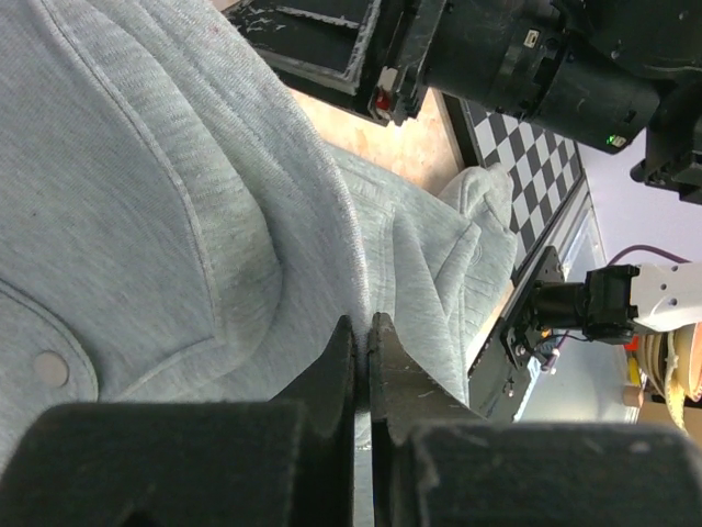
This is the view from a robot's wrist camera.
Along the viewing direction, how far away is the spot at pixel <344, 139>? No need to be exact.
~0.38 meters
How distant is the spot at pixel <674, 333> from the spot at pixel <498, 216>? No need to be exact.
~0.69 meters
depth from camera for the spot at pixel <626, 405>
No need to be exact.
~0.96 meters
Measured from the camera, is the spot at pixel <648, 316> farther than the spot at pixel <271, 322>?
yep
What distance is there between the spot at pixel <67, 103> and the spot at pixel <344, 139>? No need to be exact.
~0.27 meters
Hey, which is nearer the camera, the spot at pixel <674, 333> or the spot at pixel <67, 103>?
the spot at pixel <67, 103>
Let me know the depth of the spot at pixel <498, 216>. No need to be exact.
~0.48 meters
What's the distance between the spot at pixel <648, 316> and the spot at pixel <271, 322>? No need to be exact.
~0.47 meters
